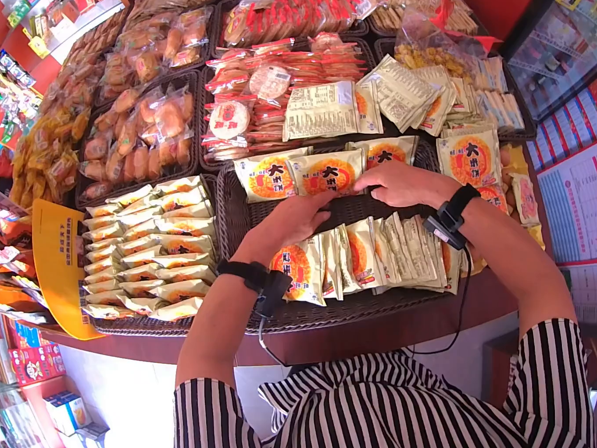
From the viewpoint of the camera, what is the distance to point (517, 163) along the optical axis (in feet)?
1.59

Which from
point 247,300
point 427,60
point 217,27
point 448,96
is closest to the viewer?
point 247,300

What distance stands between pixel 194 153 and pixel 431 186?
0.43 meters

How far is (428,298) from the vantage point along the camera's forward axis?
0.40 metres

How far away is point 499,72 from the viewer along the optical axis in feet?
1.56

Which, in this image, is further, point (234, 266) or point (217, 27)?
point (217, 27)

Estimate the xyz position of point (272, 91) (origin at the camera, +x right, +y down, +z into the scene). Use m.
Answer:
(-0.053, -0.249, 0.463)

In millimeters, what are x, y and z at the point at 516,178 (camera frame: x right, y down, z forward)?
(464, -97, 433)

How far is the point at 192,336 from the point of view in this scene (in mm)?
264

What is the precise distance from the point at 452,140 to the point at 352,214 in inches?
9.29

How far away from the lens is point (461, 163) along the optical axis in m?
0.41

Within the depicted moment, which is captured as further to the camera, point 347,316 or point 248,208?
point 248,208

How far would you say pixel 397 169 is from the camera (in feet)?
1.16

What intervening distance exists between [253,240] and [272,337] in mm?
247

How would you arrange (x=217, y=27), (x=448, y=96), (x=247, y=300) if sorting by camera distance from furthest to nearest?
(x=217, y=27) > (x=448, y=96) > (x=247, y=300)

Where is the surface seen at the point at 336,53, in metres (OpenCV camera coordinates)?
(0.073, -0.359, 0.483)

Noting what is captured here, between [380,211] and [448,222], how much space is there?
0.643 ft

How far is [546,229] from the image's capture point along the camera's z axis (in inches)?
44.33

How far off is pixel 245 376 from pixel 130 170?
1178 mm

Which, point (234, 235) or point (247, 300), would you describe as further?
point (234, 235)

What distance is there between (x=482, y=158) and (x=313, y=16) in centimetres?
52.0

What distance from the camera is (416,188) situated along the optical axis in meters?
0.32

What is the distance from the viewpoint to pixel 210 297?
29.9 cm
